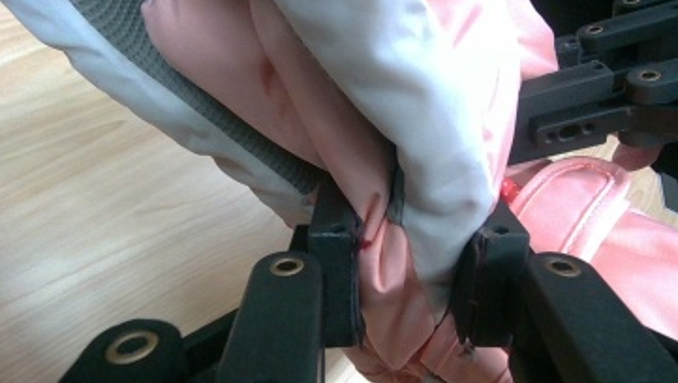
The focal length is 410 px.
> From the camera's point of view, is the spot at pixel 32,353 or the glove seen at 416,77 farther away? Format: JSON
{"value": "spot at pixel 32,353"}
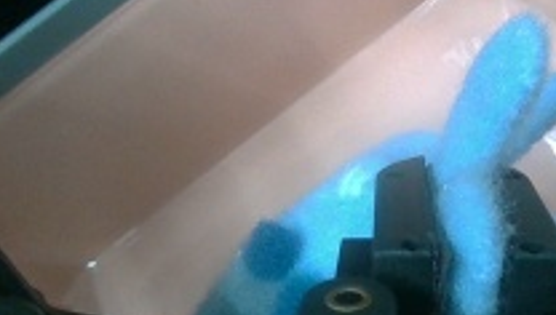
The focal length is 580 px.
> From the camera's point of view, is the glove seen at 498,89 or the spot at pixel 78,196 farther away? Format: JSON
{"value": "spot at pixel 78,196"}
